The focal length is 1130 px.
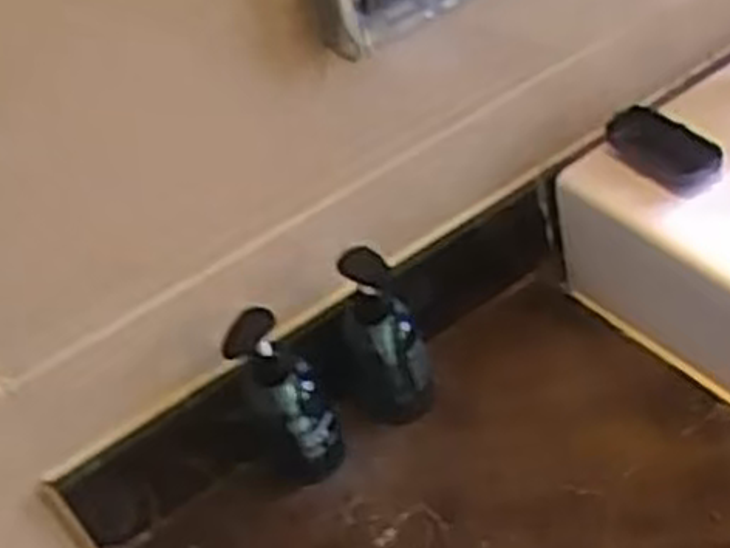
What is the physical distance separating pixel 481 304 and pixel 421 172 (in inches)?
6.36

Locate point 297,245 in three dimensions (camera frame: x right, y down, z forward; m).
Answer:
(-0.053, -0.022, 0.969)

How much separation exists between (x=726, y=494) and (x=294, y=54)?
1.582 ft

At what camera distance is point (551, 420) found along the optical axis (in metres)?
0.99

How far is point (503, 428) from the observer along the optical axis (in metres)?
0.99

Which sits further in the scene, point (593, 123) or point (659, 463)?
point (593, 123)

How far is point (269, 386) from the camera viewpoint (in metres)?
0.93

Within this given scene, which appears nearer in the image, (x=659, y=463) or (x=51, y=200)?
(x=51, y=200)

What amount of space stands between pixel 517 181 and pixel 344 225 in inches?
7.25

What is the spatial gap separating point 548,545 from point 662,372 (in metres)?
0.22

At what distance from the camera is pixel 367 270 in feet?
3.11

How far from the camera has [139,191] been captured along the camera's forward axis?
864mm

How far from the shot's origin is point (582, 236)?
1019 mm

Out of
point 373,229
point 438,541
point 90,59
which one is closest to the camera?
point 90,59

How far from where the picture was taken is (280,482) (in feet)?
3.31

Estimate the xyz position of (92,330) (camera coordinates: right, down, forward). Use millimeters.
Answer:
(-202, 45, 902)

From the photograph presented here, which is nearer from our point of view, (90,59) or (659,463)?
(90,59)

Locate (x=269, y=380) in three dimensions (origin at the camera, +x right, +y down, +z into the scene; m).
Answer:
(-0.074, 0.086, 0.928)

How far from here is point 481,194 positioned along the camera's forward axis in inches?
41.53

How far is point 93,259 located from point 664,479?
1.561 feet

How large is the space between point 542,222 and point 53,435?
19.01 inches

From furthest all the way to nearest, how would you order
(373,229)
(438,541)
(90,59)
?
(373,229), (438,541), (90,59)

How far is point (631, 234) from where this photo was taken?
37.65 inches
